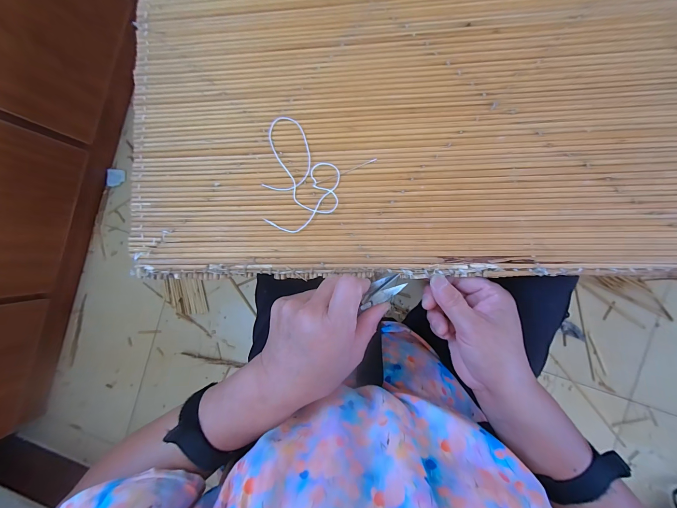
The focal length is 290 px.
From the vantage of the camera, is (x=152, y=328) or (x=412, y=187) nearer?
(x=412, y=187)

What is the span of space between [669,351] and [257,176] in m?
0.950

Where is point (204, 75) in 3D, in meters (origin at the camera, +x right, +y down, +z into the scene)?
(-0.137, -0.184, 0.297)

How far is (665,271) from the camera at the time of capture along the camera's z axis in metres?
0.232

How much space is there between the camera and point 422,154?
0.267m

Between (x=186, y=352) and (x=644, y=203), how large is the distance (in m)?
0.883

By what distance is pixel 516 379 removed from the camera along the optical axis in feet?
0.763

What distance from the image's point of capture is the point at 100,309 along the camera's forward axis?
2.531 ft

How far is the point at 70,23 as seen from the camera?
603 mm

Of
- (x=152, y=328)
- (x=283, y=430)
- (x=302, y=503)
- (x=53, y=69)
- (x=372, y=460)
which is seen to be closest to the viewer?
(x=302, y=503)

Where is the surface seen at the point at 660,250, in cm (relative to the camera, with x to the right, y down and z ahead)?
(26.0, -0.3, 23.3)

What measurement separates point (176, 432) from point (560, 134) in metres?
0.406

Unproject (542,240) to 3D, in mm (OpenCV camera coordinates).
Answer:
(173, -12, 245)

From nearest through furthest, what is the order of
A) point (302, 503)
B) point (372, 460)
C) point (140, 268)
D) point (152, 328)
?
point (302, 503) → point (372, 460) → point (140, 268) → point (152, 328)

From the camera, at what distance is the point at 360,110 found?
0.277 meters

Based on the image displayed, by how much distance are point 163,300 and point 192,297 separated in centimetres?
8.6

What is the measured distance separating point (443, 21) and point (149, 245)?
1.169 ft

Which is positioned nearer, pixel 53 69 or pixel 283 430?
pixel 283 430

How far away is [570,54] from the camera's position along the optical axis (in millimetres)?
254

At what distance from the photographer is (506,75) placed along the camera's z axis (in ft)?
0.858

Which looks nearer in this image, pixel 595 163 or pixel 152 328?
pixel 595 163

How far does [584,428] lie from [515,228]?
0.726m

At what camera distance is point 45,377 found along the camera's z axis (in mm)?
728
